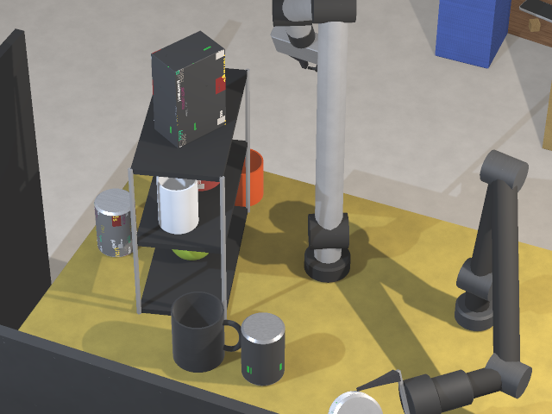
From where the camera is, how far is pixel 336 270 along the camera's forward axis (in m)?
3.169

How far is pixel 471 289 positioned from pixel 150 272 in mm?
583

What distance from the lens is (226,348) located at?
9.929 ft

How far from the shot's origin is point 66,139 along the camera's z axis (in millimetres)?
4559

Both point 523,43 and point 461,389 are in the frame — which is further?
point 523,43

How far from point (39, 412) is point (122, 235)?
47.3cm

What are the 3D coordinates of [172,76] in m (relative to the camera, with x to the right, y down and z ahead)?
(-0.168, -0.212, 2.855)

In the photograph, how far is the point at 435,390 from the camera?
280.4 cm

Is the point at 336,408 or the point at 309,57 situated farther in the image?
the point at 309,57

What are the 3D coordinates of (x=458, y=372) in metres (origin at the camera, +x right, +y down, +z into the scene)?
(0.294, 0.266, 2.840)

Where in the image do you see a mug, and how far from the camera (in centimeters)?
[200,332], 295.7 centimeters

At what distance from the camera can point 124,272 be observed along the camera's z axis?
320.7 centimetres

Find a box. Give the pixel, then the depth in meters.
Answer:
(189,89), 2.886 meters

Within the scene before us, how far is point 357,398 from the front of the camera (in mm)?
2791

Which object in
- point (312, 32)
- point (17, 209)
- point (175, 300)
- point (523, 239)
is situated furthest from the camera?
point (523, 239)

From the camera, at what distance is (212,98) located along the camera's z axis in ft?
9.637

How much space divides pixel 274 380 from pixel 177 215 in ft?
1.072

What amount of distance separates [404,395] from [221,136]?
0.536 m

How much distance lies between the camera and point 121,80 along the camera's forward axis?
474.6 centimetres
